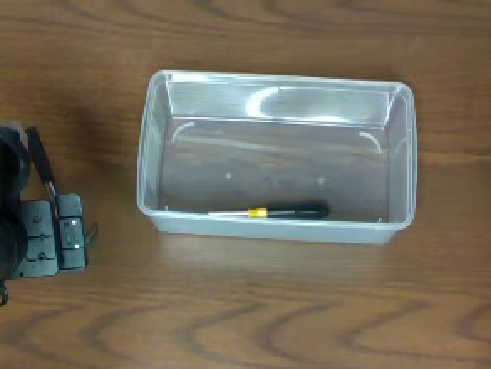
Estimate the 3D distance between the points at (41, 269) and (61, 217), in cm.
4.9
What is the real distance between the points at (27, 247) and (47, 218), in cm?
2.9
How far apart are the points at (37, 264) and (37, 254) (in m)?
0.008
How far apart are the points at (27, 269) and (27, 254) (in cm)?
1.3
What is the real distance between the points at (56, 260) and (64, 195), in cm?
5.8
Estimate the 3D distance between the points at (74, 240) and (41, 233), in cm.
3.2
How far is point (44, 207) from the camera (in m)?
0.627
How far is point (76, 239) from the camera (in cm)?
65.1
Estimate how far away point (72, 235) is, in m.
0.651
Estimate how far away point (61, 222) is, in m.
0.649
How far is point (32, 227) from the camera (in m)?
0.629
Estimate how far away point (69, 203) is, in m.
0.654
